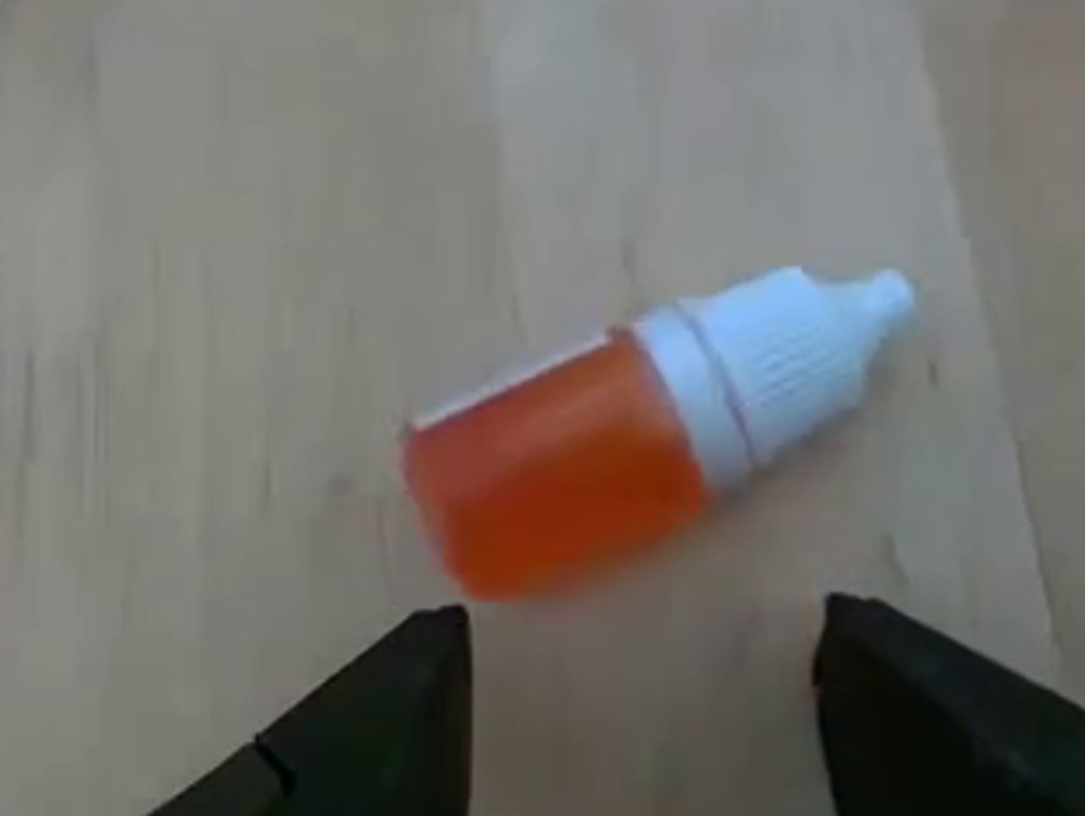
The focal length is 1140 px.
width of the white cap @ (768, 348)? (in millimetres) Approx. 15mm
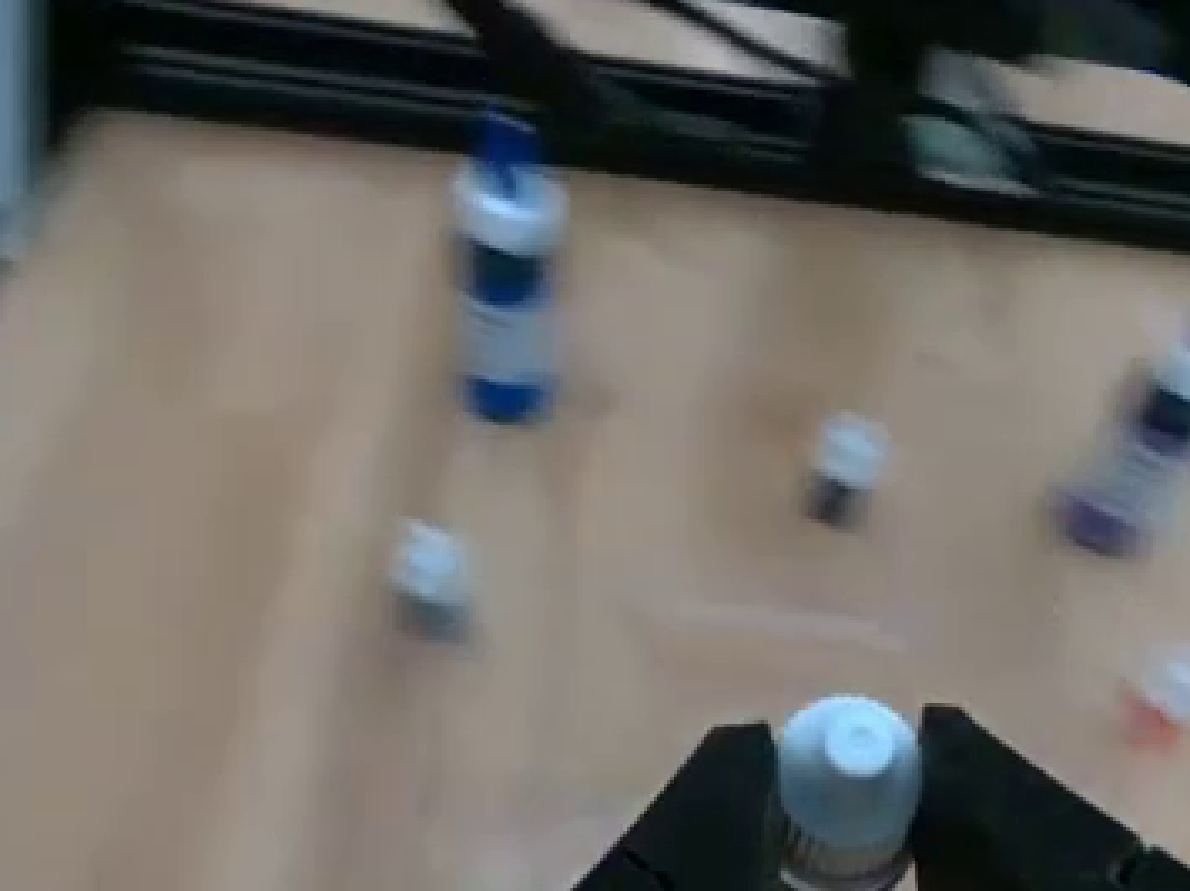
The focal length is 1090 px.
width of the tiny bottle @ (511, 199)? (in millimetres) Approx. 29mm
